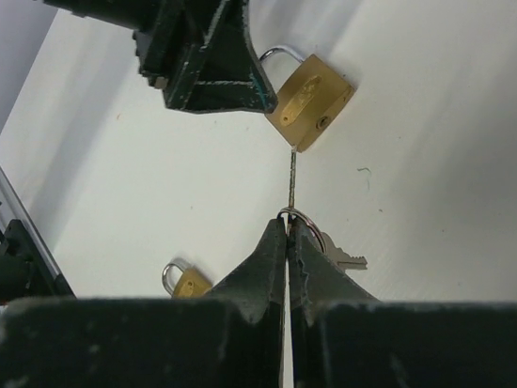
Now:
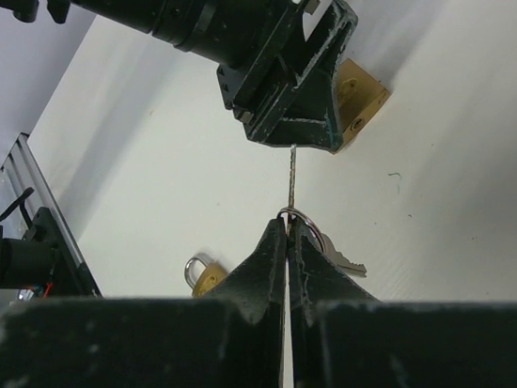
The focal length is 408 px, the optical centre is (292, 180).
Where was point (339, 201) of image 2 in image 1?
[311, 199]
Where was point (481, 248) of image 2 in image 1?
[451, 240]
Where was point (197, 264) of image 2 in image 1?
[174, 270]
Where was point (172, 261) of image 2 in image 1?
[149, 267]
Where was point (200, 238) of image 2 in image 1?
[176, 243]
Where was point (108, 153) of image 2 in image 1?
[77, 160]
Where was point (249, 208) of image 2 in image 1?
[223, 209]
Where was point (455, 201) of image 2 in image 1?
[424, 194]
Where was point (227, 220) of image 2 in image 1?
[202, 223]
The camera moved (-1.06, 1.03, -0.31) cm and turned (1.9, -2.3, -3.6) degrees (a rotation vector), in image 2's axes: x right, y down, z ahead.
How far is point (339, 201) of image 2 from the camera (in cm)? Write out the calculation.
Same point in image 1: (311, 199)
Lens distortion: small
With the camera's turn undone = (311, 199) rotated by (-1.9, 2.3, 3.6) degrees = (326, 214)
Disparity in x = 326 − 339 = -13 px
Pixels from centre = 326 − 292 = 34 px
Depth = (focal length × move right − pixels from centre × move ahead) ÷ disparity = (408 × (-1.06) − 34 × (-0.31)) ÷ (-13) = (-432.48 − (-10.54)) ÷ (-13) = -421.94 ÷ (-13) = 32.5 cm
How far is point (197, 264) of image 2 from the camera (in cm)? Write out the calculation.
Same point in image 1: (174, 270)
Lens distortion: small
With the camera's turn undone = (174, 270) rotated by (-1.9, 2.3, 3.6) degrees = (185, 276)
Disparity in x = 185 − 197 = -12 px
Pixels from centre = 185 − 292 = -107 px
Depth = (focal length × move right − pixels from centre × move ahead) ÷ disparity = (408 × (-1.06) − (-107) × (-0.31)) ÷ (-12) = (-432.48 − 33.17) ÷ (-12) = -465.65 ÷ (-12) = 38.8 cm
